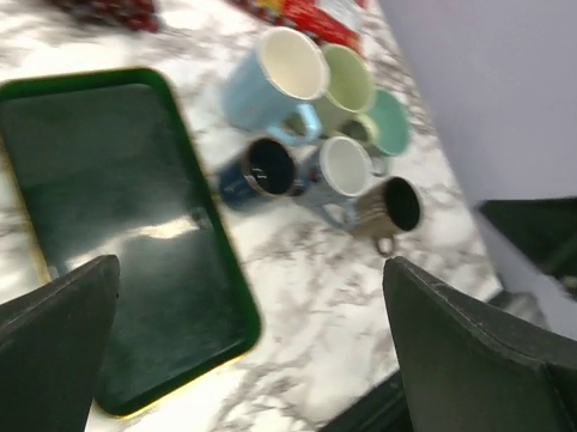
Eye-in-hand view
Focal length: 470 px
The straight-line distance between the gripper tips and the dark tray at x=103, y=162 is 36 cm.
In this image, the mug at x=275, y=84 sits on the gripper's right.
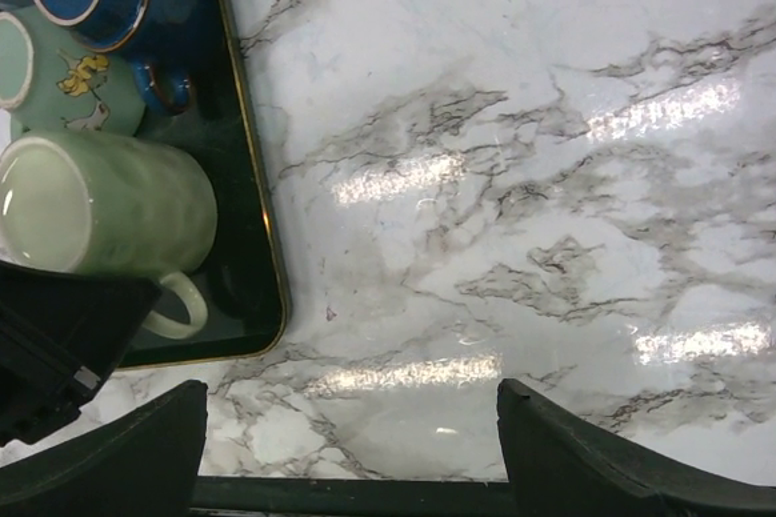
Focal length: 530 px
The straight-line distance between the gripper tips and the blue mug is 23 cm.
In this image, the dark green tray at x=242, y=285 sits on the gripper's left.
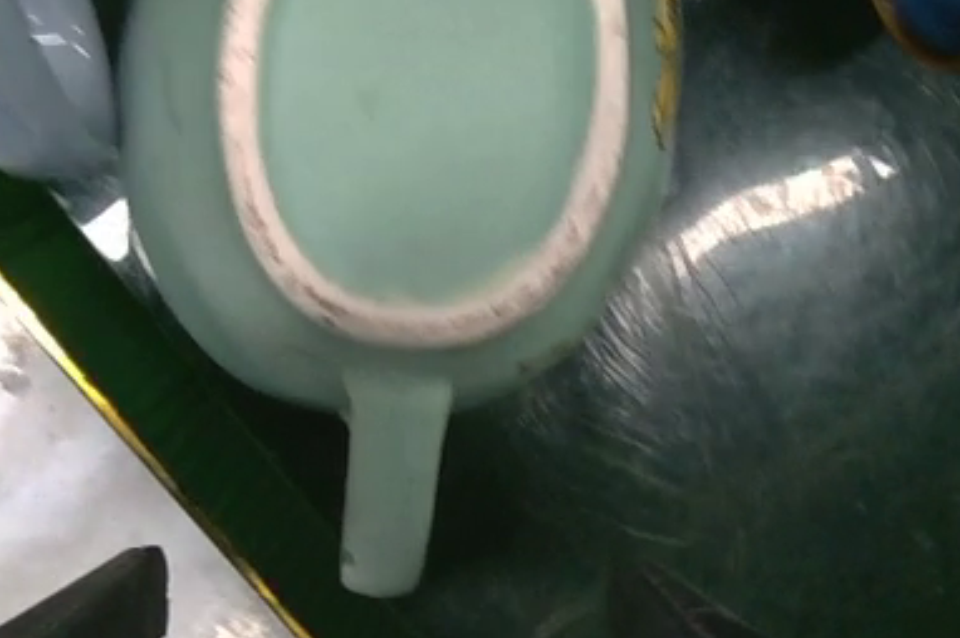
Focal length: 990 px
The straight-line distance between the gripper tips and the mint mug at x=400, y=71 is 8 cm.
